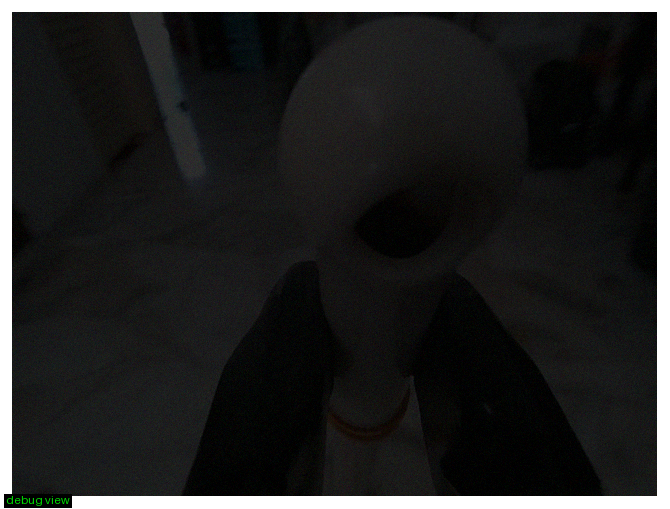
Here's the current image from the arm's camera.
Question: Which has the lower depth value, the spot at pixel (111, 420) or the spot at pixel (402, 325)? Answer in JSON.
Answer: {"value": "spot at pixel (402, 325)"}

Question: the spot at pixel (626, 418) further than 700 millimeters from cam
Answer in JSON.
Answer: {"value": true}

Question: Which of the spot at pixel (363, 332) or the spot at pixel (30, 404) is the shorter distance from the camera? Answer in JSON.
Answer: {"value": "spot at pixel (363, 332)"}

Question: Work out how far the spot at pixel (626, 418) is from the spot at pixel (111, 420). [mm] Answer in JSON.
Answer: {"value_mm": 1158}

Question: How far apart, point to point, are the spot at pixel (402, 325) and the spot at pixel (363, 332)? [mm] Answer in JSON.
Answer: {"value_mm": 7}

